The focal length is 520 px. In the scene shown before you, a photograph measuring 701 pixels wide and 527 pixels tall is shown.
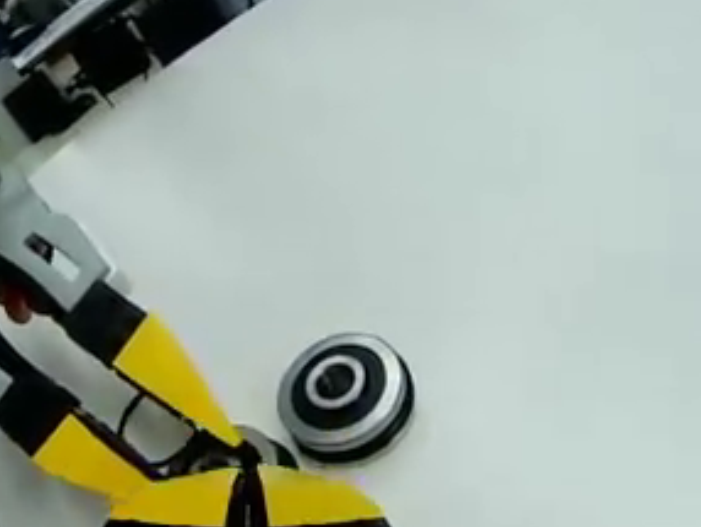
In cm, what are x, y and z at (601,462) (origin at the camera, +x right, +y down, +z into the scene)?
(7.4, 5.6, 12.8)

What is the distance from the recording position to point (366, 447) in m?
0.148

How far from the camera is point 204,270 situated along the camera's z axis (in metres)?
0.252

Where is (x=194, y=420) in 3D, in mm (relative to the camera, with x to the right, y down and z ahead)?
(-44, 47, 144)

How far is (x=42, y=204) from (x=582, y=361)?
18.7 centimetres

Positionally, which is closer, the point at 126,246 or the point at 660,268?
the point at 660,268

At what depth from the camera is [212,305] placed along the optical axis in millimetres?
232

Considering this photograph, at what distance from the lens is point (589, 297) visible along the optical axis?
167 millimetres

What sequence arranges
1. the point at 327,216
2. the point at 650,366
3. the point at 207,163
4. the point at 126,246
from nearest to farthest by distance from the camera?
the point at 650,366
the point at 327,216
the point at 126,246
the point at 207,163

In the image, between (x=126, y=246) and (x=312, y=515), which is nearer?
(x=312, y=515)

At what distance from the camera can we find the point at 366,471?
5.99 inches

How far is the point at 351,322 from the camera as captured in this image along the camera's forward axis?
0.650 ft

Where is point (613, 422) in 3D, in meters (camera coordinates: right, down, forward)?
(0.080, 0.047, 0.135)

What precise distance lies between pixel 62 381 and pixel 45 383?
0.339 feet

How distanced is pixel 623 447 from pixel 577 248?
79 mm

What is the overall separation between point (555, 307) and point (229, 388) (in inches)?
4.86

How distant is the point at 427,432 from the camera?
0.155 meters

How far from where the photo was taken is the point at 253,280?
234 mm

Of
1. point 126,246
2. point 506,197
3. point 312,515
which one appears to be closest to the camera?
point 312,515

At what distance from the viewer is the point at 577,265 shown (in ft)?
0.585

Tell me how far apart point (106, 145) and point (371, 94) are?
27.4cm

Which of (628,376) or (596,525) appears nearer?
(596,525)

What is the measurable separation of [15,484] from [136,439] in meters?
0.069
